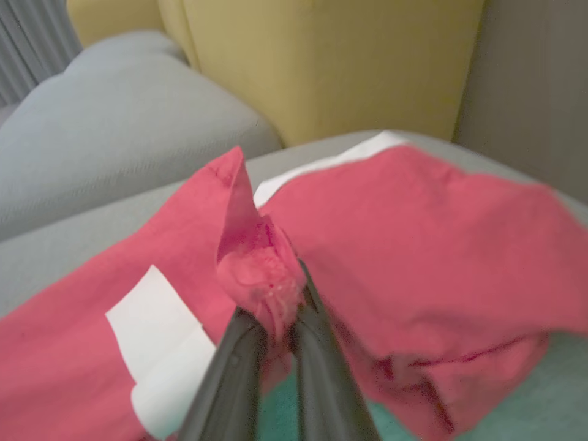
- camera range gap the surface at (x=438, y=134) over the surface at (x=7, y=269) (centimeters): 34.8
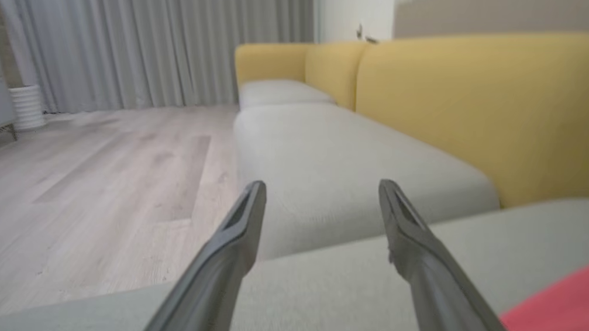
- camera range gap the surface at (x=33, y=104) over the surface at (x=152, y=246) (centimeters): 150.6
